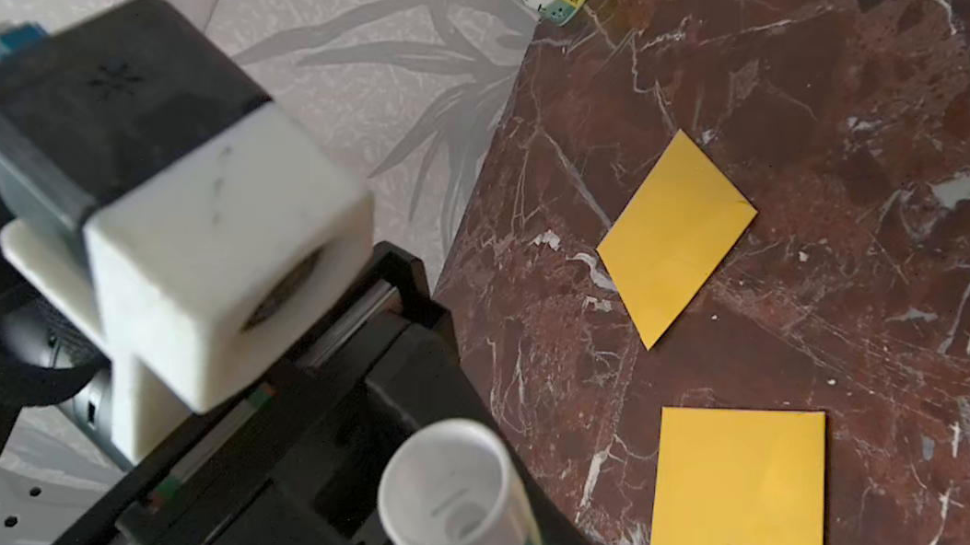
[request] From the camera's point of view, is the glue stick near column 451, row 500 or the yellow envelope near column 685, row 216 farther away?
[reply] the yellow envelope
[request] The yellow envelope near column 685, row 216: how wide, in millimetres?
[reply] approximately 108 mm
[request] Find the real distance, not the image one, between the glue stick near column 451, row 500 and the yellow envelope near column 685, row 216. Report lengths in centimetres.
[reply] approximately 33.8 cm
